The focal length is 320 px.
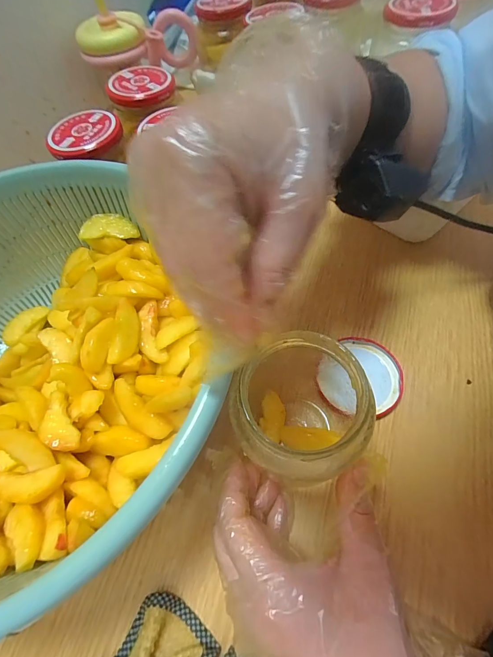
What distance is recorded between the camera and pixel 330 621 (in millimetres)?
153

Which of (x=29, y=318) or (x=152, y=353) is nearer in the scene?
(x=152, y=353)

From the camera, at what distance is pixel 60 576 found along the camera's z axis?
0.428 ft

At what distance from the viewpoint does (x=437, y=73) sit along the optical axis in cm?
21.7

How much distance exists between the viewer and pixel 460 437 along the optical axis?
255 millimetres

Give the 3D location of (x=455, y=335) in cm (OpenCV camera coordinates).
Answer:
(19.2, 0.6, 29.4)

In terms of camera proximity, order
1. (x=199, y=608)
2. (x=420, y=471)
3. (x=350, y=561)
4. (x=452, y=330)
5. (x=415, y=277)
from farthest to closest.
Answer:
(x=415, y=277) → (x=452, y=330) → (x=420, y=471) → (x=199, y=608) → (x=350, y=561)

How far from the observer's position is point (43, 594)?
0.419 ft

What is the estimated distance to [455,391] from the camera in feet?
0.887

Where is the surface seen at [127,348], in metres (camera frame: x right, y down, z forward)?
(-0.092, 0.015, 0.249)

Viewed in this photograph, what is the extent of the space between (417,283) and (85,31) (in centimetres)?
52.0

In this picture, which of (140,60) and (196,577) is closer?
(196,577)

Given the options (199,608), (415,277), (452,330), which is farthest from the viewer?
(415,277)

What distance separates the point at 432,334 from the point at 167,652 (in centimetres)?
31.4

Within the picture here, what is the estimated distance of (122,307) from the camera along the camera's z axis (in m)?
0.259

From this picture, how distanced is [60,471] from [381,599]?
19.9 cm

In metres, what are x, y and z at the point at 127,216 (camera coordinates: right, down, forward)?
(-0.111, -0.105, 0.297)

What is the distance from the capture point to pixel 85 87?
46.3 centimetres

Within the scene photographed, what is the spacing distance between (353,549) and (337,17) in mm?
533

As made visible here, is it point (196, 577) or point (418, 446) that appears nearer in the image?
point (196, 577)

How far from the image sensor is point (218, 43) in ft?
1.319

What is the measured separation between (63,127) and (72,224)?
9.4cm

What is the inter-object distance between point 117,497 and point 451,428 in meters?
0.257
